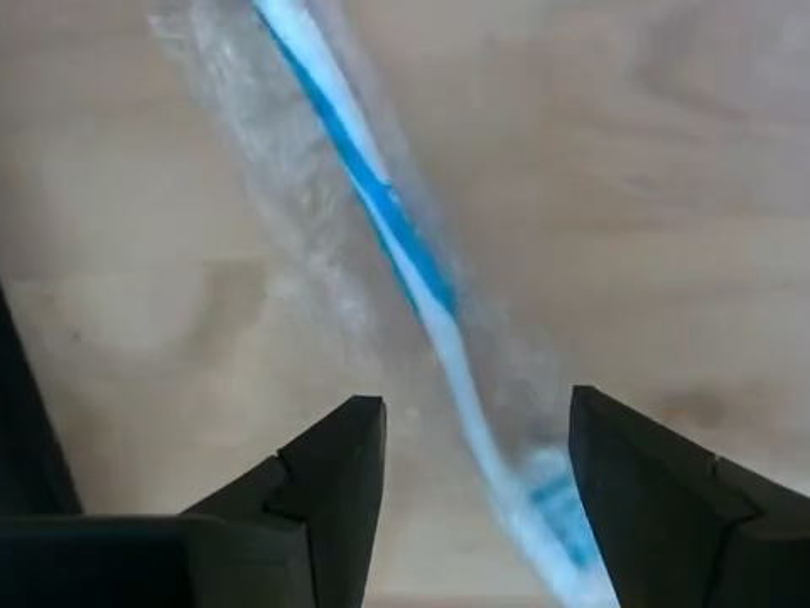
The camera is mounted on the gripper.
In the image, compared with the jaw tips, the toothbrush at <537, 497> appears lower.
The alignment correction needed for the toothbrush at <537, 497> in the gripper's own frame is 1.8 centimetres right and 3.5 centimetres down.
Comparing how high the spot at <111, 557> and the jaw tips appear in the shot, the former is lower.
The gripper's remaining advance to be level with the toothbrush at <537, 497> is 1.6 centimetres.
